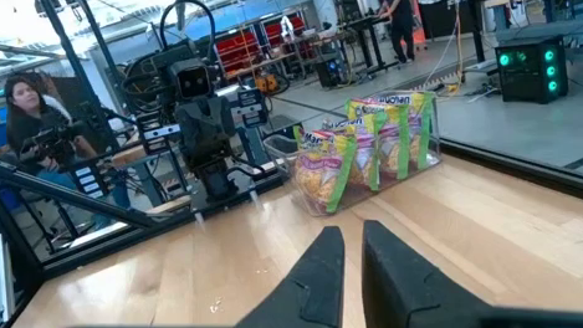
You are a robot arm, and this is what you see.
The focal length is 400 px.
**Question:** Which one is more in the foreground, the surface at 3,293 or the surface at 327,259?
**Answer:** The surface at 327,259 is in front.

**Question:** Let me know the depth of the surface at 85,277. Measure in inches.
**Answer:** About 25.9 inches from the camera.

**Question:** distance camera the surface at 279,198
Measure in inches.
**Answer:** 27.7 inches or so.

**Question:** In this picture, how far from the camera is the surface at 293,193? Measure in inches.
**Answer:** Somewhere near 27.4 inches.

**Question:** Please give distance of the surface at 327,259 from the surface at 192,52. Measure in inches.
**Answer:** That's roughly 22.9 inches.

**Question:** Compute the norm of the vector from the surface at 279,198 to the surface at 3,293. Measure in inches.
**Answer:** Approximately 17.9 inches.

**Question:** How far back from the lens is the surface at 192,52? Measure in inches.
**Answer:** The camera is 24.1 inches from the surface at 192,52.

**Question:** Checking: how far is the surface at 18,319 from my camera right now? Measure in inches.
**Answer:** 23.4 inches or so.

